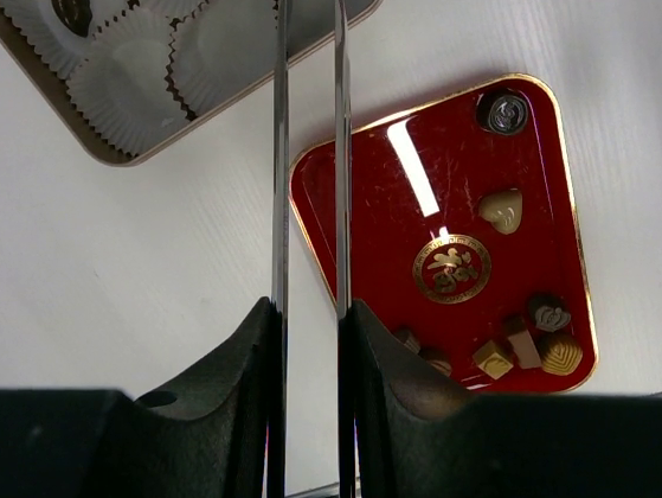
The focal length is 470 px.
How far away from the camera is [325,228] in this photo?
319 mm

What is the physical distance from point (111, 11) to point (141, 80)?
4.1cm

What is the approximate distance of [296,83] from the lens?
0.285 meters

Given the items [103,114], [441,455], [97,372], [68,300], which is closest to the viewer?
[441,455]

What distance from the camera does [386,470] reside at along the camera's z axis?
2.68 inches

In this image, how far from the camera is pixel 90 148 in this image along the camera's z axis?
0.250m

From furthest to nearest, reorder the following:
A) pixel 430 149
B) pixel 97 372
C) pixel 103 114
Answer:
pixel 97 372 > pixel 430 149 > pixel 103 114

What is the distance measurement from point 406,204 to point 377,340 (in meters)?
0.216

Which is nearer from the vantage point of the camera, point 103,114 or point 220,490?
point 220,490

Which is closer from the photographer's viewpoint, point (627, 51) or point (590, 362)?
point (627, 51)

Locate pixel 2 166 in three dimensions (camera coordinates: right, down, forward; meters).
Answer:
(-0.226, -0.057, 0.313)

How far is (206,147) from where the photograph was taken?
0.996 feet

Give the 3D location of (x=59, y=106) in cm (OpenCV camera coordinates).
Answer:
(-14.5, -7.6, 24.4)

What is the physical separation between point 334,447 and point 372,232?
0.687ft

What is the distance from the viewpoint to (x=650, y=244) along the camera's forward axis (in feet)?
1.050

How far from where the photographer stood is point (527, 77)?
0.261 m

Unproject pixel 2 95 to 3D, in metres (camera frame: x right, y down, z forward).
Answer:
(-0.212, -0.099, 0.293)

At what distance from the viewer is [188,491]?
55 millimetres

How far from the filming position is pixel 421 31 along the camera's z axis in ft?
0.888

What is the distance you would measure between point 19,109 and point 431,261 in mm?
293

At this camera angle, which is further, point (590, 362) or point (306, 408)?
point (306, 408)

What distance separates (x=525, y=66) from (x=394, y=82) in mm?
77

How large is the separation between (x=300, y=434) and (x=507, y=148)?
0.941 feet
